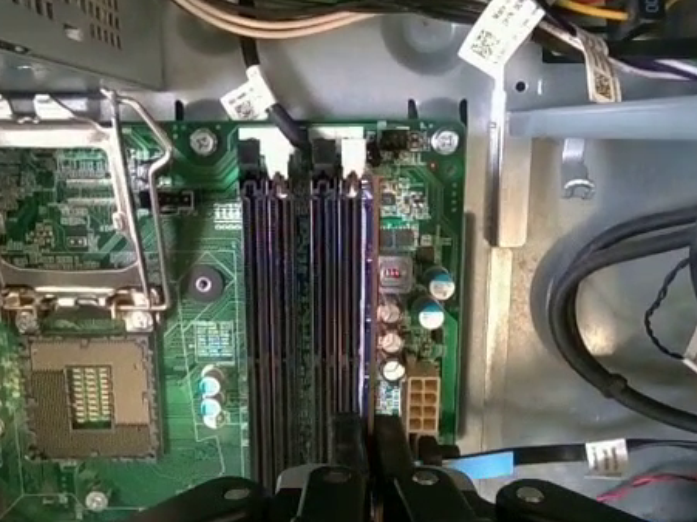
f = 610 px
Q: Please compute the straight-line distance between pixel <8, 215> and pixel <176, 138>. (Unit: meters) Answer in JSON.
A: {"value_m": 0.057}
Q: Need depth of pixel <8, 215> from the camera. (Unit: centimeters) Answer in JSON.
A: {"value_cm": 18.0}
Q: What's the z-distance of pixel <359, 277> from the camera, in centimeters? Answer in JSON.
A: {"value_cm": 17.6}
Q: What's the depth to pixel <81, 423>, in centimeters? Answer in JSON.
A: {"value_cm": 19.6}
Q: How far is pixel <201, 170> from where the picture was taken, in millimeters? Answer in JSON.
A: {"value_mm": 181}
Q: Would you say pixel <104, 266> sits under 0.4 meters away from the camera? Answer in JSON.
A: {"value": true}
